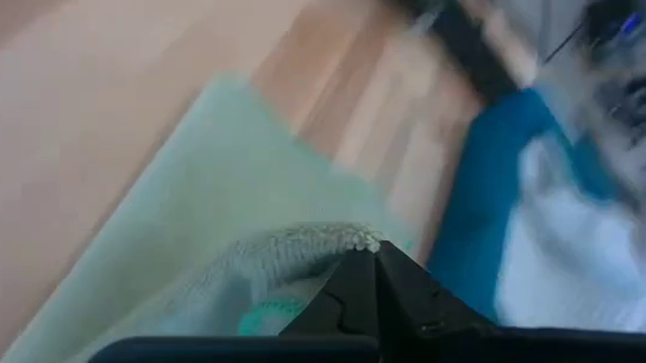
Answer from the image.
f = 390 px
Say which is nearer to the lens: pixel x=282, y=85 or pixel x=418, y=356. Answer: Between pixel x=282, y=85 and pixel x=418, y=356, the one more in the foreground is pixel x=418, y=356.
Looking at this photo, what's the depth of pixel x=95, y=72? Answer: Seen from the camera, pixel x=95, y=72 lies at a depth of 18.0 cm.
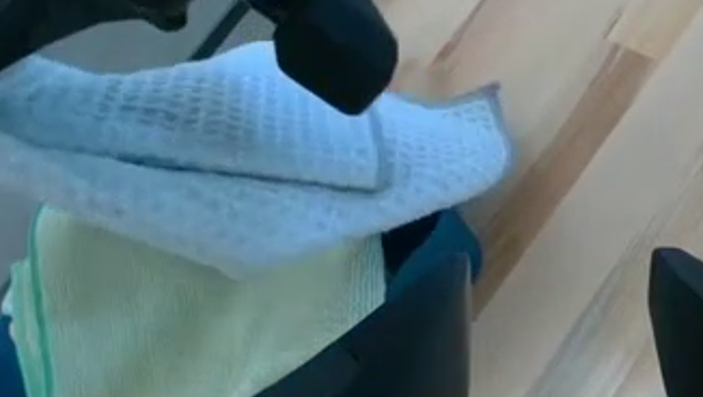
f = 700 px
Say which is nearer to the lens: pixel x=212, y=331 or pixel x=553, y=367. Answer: Between pixel x=212, y=331 and pixel x=553, y=367, the one more in the foreground is pixel x=553, y=367.
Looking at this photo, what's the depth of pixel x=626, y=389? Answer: Seen from the camera, pixel x=626, y=389 lies at a depth of 29.6 cm.
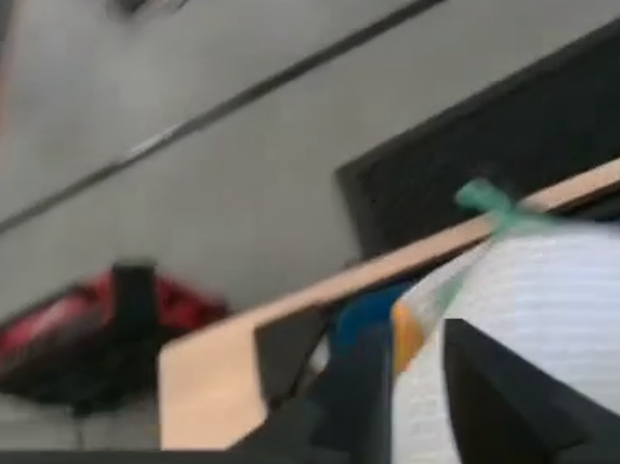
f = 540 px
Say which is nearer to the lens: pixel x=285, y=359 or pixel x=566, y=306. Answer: Between pixel x=285, y=359 and pixel x=566, y=306, the one more in the foreground is pixel x=566, y=306.
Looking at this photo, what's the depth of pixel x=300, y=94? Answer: Seen from the camera, pixel x=300, y=94 lies at a depth of 182.9 cm.
